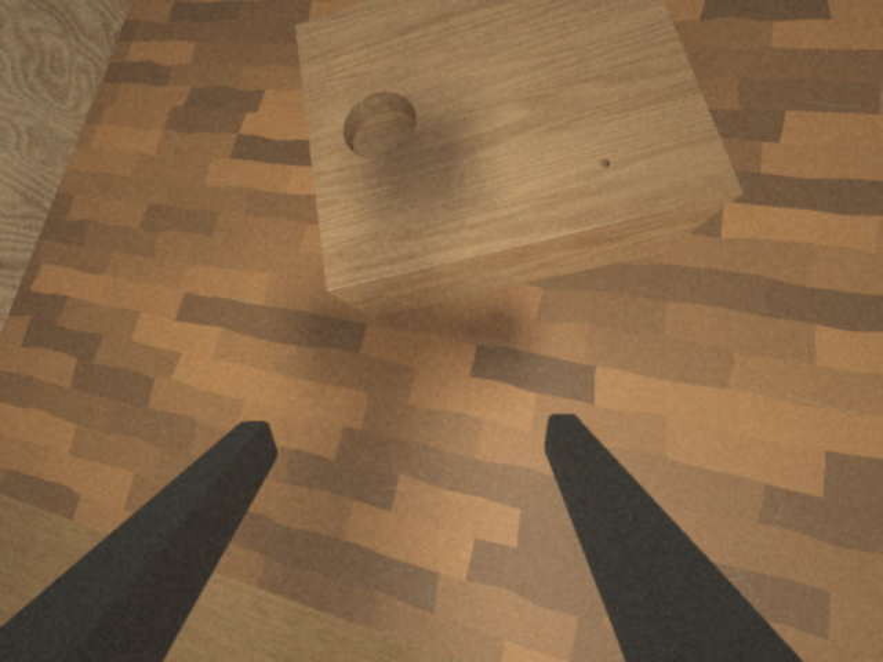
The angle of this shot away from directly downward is 13°.
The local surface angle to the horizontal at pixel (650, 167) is 0°.
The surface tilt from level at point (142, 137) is 0°.
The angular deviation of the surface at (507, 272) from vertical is 0°.
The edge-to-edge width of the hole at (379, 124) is 0.04 meters.
